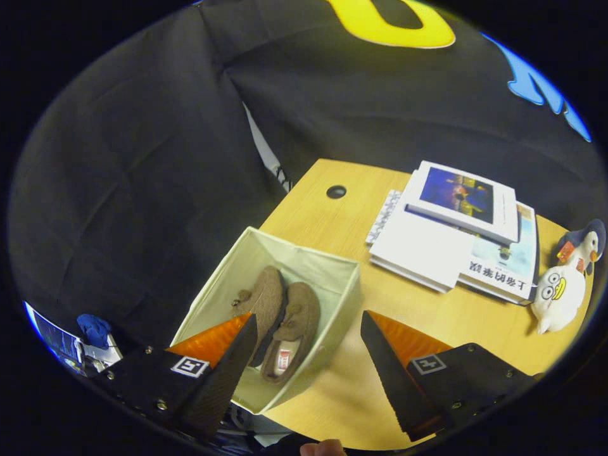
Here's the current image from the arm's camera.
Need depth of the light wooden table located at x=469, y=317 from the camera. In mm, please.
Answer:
263 millimetres
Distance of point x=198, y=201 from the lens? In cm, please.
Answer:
77.7 centimetres
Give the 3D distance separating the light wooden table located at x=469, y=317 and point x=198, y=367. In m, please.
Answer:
0.431 metres
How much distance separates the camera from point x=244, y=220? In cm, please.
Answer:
97.6 centimetres
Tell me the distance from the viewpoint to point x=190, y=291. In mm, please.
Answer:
862 millimetres
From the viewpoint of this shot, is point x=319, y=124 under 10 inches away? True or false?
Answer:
false
